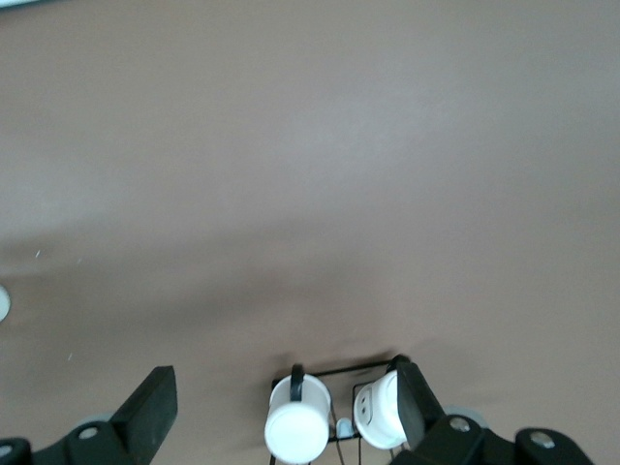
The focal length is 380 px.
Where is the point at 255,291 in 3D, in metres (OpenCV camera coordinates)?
(-0.095, 0.095, 0.624)

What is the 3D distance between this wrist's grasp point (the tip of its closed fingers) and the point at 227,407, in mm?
571

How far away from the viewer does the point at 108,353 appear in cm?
64.3

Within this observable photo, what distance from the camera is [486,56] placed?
1.842 feet

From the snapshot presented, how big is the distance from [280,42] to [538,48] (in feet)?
1.27

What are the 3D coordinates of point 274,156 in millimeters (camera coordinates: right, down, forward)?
(-59, -121, 587)

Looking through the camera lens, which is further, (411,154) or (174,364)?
(174,364)

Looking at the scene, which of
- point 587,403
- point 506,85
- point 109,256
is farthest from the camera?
point 587,403

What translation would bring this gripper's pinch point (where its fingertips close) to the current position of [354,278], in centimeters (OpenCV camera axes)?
(7.9, 1.4, 45.6)

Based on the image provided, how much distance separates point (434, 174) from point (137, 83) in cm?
48.1

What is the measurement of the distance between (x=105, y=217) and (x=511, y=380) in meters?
0.74

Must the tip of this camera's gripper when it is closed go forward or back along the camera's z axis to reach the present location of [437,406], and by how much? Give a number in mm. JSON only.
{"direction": "back", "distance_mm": 47}

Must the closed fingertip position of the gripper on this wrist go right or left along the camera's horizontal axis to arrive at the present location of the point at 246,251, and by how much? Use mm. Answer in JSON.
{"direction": "left", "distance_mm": 97}

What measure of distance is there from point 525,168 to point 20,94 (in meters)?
0.79

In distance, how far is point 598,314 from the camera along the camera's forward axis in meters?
0.63

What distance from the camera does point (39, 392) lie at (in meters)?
0.66

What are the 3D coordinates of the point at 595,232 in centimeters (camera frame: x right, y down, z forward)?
(46.2, -0.3, 60.6)

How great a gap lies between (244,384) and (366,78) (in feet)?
1.78

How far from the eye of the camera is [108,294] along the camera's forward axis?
2.053 feet

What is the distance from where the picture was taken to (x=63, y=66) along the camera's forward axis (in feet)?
1.85

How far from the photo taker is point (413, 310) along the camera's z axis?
0.63m

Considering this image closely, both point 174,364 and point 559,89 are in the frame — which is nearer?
point 559,89

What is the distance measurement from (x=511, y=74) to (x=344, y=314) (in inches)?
18.02

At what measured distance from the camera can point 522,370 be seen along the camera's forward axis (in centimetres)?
64.6

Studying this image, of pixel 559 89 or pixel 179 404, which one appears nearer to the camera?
pixel 559 89

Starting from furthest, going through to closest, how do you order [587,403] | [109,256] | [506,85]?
[587,403], [109,256], [506,85]

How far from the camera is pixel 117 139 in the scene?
0.58 meters
